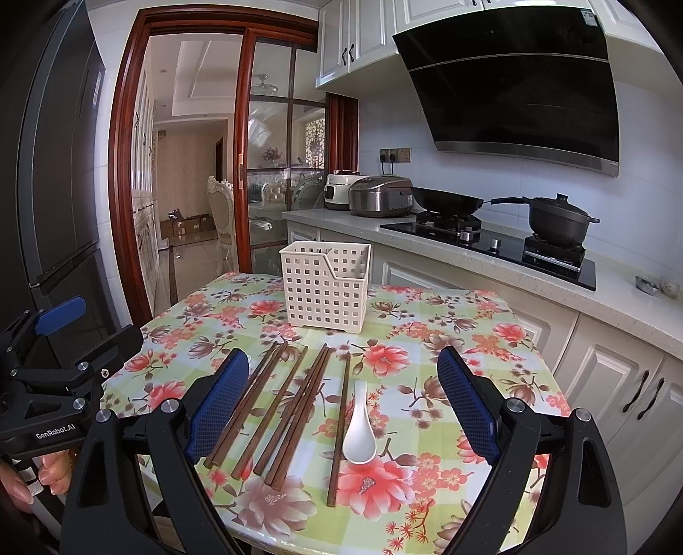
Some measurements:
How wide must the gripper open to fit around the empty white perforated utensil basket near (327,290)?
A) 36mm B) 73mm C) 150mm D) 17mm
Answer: C
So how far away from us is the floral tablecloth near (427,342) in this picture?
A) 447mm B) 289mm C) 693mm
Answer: A
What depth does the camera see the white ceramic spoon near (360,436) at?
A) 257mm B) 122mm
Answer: A
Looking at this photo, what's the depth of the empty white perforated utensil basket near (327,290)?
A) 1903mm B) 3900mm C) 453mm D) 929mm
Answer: C
